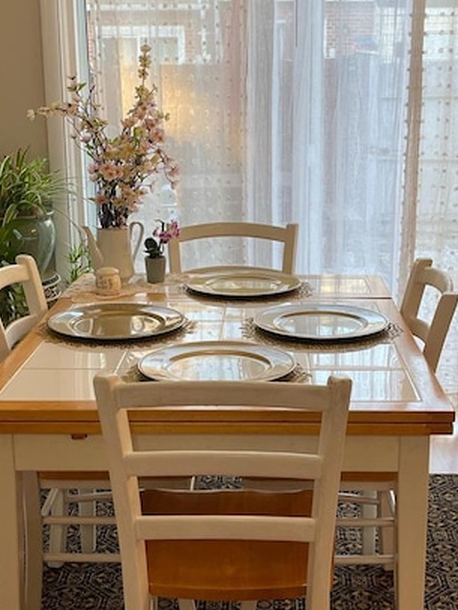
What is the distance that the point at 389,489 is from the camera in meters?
2.35

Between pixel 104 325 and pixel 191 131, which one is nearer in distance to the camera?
pixel 104 325

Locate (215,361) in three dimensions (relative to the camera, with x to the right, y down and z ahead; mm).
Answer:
(-29, 122, 1979)

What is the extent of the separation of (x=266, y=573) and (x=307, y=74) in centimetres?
231

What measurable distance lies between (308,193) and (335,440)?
225 cm

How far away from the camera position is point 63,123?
12.1 ft

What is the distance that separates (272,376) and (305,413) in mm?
161

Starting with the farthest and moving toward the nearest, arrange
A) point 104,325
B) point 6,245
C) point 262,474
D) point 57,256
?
point 57,256 → point 6,245 → point 104,325 → point 262,474

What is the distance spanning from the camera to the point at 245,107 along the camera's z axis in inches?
142

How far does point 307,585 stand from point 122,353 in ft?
2.18

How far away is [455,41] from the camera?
355 cm

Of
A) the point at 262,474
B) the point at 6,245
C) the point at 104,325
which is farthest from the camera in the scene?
the point at 6,245

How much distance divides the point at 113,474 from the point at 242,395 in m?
0.27

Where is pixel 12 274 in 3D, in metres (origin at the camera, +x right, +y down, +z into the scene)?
(-0.57, -0.08, 2.41)

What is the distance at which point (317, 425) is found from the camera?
5.62ft

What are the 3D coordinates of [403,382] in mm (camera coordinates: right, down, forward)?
(357, 159, 1875)

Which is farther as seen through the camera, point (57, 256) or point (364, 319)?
point (57, 256)

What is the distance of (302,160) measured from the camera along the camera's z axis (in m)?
3.66

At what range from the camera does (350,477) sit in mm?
2244

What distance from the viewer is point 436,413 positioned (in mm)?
1712

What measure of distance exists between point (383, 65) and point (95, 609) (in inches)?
89.8

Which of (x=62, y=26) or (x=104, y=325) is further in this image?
(x=62, y=26)

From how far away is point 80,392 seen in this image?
1.82 meters
